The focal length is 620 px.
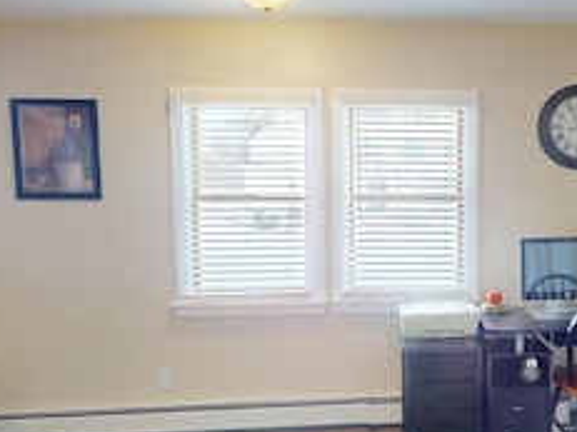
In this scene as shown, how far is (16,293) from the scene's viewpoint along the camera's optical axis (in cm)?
409

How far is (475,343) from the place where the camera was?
10.2ft

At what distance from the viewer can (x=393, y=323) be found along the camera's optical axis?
12.3 feet

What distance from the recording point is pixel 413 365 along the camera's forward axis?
314cm

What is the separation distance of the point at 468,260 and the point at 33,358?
266 centimetres

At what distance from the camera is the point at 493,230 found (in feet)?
11.9

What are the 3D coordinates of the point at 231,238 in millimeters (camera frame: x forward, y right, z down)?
(3908, -292, 144)

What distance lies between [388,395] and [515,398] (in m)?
0.93

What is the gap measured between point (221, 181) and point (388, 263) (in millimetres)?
1121

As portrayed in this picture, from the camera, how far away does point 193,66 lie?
386cm

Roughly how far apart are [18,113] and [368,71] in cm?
203

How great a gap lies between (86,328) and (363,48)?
2.35 m

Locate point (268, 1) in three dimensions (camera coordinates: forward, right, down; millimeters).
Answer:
(2896, -49, -958)

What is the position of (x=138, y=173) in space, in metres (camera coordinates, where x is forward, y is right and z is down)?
(3.96, -0.82, -0.24)

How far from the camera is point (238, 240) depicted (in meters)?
3.90

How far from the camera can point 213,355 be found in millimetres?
3921

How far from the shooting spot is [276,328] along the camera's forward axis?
152 inches

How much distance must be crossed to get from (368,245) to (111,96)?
68.3 inches
